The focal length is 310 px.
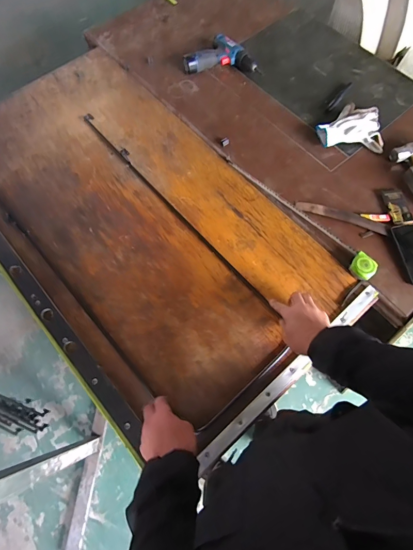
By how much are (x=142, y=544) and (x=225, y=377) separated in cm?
33.6

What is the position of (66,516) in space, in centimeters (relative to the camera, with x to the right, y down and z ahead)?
(-55.3, 95.8, 124.5)

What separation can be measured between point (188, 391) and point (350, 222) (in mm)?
588

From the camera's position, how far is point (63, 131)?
96.1 centimetres

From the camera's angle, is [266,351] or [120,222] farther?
[120,222]

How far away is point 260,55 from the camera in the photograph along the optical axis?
107.4cm

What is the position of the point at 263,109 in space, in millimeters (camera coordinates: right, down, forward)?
(178, -510, 967)

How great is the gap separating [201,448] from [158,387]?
0.503ft

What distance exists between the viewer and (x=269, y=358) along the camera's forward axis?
2.296ft

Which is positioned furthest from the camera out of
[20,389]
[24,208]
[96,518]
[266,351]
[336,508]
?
[20,389]

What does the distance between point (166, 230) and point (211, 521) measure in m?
0.64

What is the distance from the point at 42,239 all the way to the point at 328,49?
3.668ft

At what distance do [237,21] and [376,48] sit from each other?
0.57 m

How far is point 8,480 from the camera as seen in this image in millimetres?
671

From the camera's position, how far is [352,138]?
88.8cm

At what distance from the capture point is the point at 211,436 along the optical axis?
0.65 meters

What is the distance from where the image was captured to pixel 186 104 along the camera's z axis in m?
0.99

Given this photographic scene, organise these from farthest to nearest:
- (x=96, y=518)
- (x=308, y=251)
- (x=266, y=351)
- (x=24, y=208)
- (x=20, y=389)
1. (x=20, y=389)
2. (x=96, y=518)
3. (x=24, y=208)
4. (x=308, y=251)
5. (x=266, y=351)

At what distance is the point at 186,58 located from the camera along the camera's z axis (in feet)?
3.29

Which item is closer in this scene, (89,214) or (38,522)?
(89,214)

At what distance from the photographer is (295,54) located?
105.5 centimetres

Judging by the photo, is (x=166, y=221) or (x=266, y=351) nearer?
(x=266, y=351)

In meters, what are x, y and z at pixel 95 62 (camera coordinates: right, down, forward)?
(-0.365, -0.700, 1.059)
